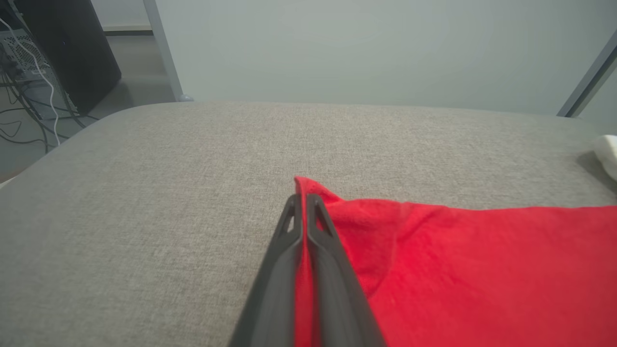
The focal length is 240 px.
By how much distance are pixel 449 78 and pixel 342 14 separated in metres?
0.269

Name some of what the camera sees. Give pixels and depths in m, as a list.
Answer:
- metal frame leg (164, 48): 0.499 m

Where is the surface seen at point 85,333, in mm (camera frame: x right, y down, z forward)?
(-104, 79, 104)

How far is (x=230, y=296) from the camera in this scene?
11.7 cm

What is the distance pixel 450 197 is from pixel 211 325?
0.163 metres

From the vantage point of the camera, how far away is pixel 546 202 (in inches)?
6.21

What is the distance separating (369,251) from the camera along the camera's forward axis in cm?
12.8

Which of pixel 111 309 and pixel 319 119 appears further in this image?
pixel 319 119

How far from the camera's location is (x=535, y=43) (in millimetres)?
446

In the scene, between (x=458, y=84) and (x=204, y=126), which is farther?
(x=458, y=84)

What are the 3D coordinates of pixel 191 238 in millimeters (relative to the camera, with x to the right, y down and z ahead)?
(-70, 43, 142)

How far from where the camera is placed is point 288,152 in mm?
206

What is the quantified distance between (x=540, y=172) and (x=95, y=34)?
158.0 centimetres

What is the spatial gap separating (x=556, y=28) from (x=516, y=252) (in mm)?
577

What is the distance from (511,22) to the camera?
1.396 ft

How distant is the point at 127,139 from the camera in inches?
9.22

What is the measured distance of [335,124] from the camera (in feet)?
0.818

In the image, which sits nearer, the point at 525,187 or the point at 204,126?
the point at 525,187
